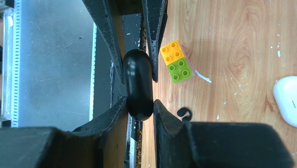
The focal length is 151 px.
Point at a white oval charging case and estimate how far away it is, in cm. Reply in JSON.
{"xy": [287, 101], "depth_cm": 18.9}
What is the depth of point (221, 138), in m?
0.032
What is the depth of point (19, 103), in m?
0.507
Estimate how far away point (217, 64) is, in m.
0.245
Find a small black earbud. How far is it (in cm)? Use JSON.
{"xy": [183, 113], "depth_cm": 26.1}
